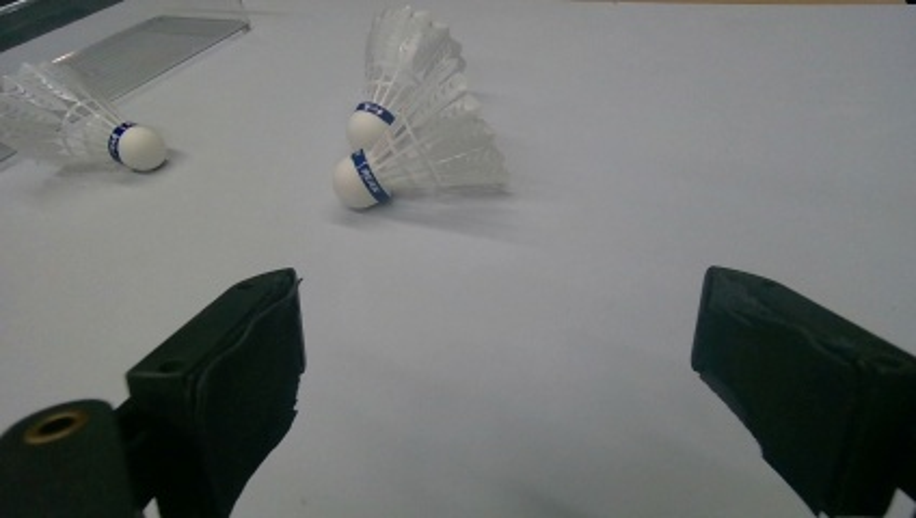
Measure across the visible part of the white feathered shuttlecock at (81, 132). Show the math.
True size ≈ 4.8 cm
Opposite edges: (79, 162), (86, 85)
Apparent size = √((86 - 79)² + (162 - 85)²) = 77 px
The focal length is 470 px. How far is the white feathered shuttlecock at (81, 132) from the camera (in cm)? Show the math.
Depth = focal length · true size / apparent size = 470 · 4.8 / 77 = 29.3 cm
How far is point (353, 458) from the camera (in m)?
0.145
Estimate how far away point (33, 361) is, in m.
0.190
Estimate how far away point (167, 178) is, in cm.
27.7
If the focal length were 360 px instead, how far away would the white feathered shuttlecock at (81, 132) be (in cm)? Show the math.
Depth = focal length · true size / apparent size = 360 · 4.8 / 77 = 22.4 cm
